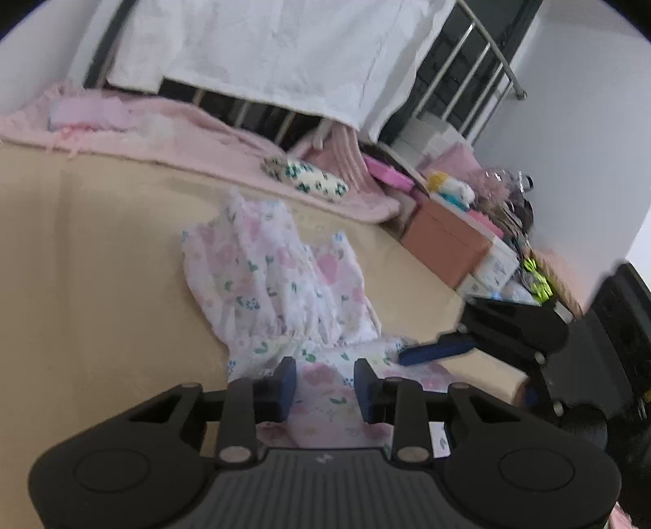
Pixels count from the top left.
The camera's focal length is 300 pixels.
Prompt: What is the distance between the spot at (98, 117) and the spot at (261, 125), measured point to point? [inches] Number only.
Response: 19

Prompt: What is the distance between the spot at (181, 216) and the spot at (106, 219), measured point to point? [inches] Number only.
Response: 3

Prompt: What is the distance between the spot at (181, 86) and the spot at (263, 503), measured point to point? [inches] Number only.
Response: 31

